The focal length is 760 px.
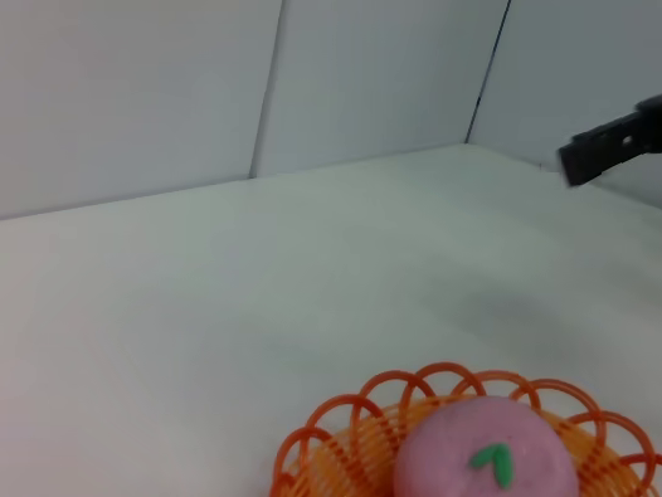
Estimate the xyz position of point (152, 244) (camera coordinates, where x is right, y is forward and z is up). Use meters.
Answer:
(-0.115, 0.492, 0.002)

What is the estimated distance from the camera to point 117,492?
0.29 metres

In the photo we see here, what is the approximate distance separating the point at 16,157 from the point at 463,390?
29.9 cm

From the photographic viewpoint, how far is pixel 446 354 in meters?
0.44

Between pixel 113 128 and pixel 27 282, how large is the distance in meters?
0.14

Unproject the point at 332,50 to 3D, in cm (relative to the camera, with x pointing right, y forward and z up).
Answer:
(0.2, 65.5, 16.9)

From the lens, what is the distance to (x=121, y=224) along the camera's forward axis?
51.0 centimetres

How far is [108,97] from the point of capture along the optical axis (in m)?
0.50

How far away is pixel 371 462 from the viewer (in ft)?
1.00

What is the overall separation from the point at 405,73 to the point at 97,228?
14.98 inches

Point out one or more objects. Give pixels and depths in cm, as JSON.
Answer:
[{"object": "peach", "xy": [486, 478], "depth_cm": 26.7}, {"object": "basket", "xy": [326, 461], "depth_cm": 29.1}]

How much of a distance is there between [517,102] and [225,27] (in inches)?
17.36

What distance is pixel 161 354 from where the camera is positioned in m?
0.38

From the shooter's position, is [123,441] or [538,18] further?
[538,18]

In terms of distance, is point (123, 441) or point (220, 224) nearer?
point (123, 441)

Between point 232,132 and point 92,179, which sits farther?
point 232,132

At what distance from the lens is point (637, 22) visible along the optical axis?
2.612 feet

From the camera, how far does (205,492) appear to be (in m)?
0.30
